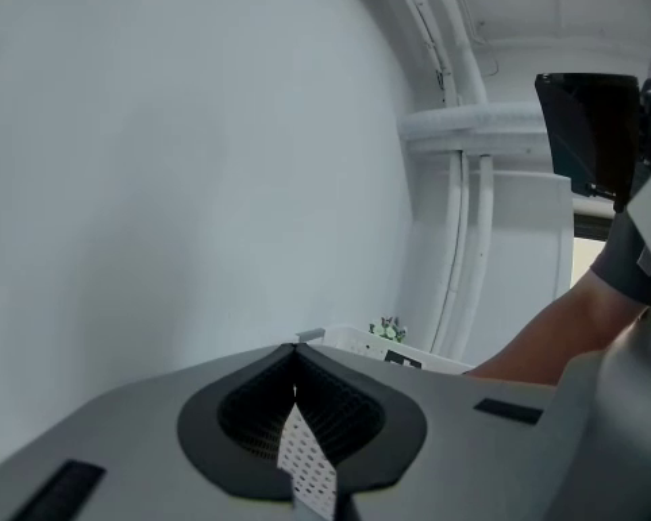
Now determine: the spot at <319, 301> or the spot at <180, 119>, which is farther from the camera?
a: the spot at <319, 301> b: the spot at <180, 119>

a: the spot at <319, 301>

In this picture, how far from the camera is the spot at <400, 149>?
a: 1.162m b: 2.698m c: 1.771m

a: 1.162m

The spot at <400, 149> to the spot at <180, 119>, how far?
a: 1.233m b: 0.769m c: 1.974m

a: 1.233m

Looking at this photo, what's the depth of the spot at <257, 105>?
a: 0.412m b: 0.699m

a: 0.412m

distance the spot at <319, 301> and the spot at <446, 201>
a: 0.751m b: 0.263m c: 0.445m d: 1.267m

d: 1.267m

